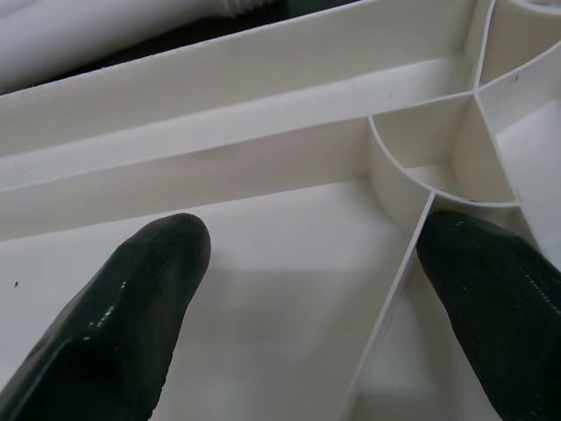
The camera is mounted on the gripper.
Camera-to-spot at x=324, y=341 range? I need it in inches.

~4.0 inches.

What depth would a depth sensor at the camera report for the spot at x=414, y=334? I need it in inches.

~3.6 inches.

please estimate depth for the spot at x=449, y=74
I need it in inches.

~5.1 inches.

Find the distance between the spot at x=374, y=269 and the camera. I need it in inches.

~4.2 inches.

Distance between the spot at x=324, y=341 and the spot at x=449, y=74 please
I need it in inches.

~4.1 inches.

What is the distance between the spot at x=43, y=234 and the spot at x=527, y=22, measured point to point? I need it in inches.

~7.6 inches.

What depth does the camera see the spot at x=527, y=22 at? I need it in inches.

~4.2 inches.

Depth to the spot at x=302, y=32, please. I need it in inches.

~5.1 inches.

